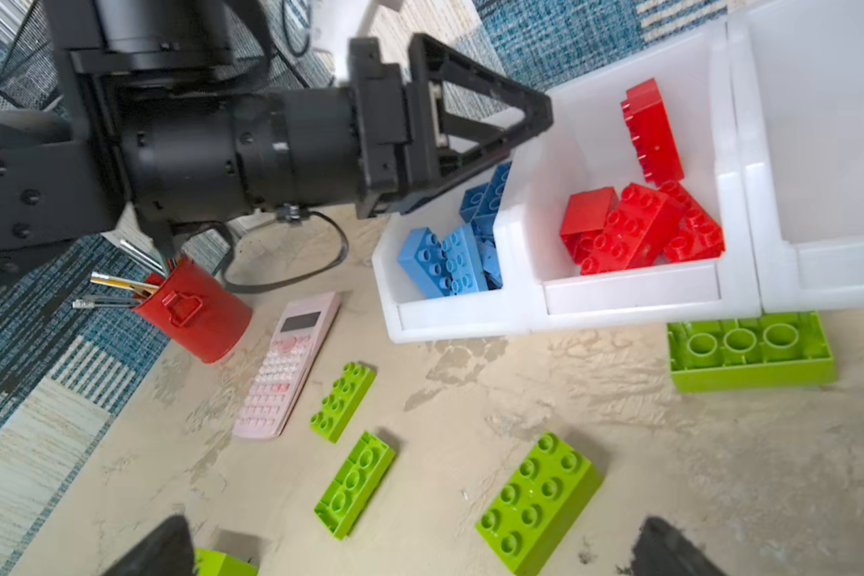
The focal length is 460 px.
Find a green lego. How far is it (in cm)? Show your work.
Location: (537, 514)
Endpoints: (499, 559), (577, 452)
Apparent size = √((577 - 499)² + (559 - 452)²) = 132 px
Real size ≈ 6.2 cm
Distance = focal length × real size / apparent size = 460 × 6.2 / 132 = 21.6 cm
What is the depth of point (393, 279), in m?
0.36
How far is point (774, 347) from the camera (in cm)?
21.3
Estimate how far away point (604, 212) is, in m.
0.31
